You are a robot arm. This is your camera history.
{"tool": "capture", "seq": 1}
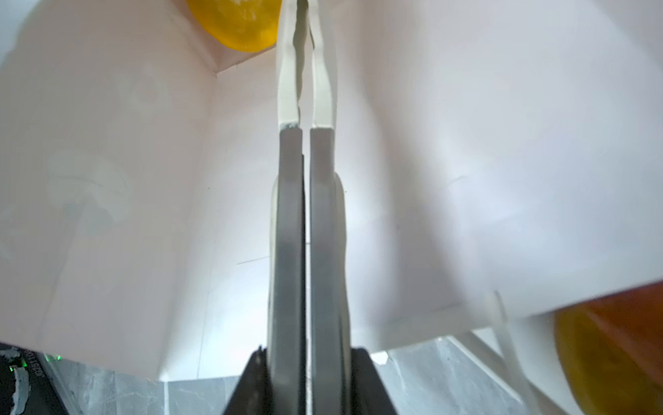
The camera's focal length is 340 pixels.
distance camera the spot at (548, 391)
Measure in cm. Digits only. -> 18.6
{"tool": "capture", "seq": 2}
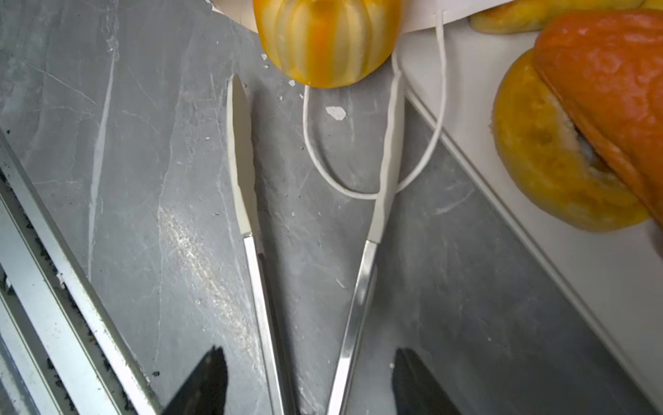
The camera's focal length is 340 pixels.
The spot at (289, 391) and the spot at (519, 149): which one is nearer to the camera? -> spot at (519, 149)
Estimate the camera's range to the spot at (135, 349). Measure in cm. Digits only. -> 21.1
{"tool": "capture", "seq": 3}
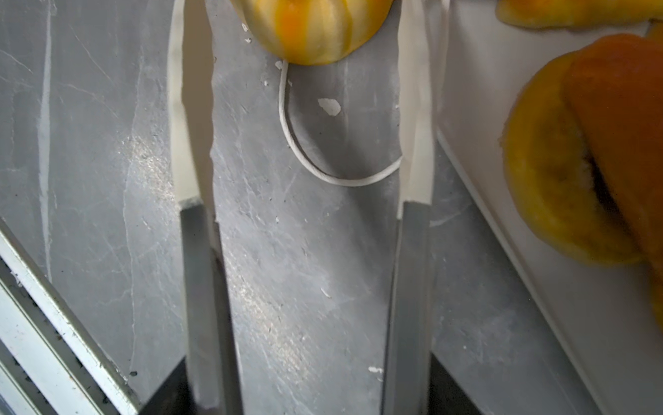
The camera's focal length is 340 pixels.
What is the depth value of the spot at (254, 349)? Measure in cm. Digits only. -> 20.7
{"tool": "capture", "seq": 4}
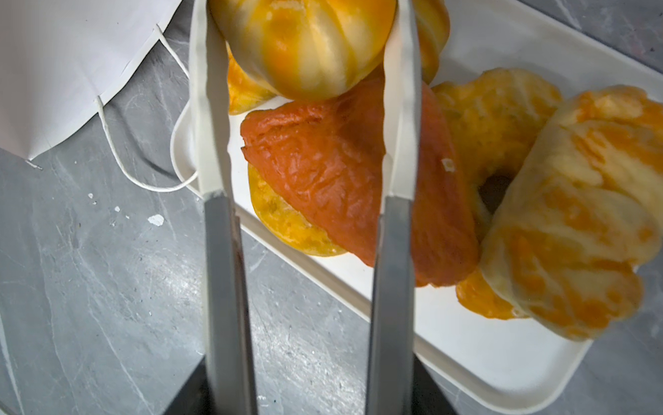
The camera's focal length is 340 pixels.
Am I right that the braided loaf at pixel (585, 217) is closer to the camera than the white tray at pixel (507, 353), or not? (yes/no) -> yes
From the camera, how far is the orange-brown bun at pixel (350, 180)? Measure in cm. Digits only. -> 16.4
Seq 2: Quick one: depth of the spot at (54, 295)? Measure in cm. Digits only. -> 21.3
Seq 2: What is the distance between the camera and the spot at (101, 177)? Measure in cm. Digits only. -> 22.0
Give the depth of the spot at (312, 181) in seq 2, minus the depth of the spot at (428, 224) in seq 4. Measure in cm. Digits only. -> 4.4
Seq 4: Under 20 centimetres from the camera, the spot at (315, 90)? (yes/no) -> yes
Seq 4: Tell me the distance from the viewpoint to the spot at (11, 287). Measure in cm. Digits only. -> 27.7
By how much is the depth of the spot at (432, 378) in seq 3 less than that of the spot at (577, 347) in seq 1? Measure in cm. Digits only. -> 6.7
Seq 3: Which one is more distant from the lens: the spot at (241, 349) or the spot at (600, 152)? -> spot at (241, 349)
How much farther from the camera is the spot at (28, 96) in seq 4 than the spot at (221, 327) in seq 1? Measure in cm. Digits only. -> 11.0
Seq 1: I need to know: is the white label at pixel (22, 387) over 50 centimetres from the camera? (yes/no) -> no
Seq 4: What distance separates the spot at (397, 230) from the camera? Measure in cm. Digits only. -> 8.8
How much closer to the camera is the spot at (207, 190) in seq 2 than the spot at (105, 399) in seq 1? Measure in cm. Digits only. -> 6.0
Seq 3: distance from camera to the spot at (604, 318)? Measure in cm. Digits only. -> 21.3
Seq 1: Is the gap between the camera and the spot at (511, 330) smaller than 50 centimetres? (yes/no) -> yes
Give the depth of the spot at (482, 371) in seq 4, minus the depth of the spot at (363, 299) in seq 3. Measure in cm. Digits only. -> 3.6
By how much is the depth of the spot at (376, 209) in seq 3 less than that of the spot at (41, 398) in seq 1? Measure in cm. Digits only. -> 8.6
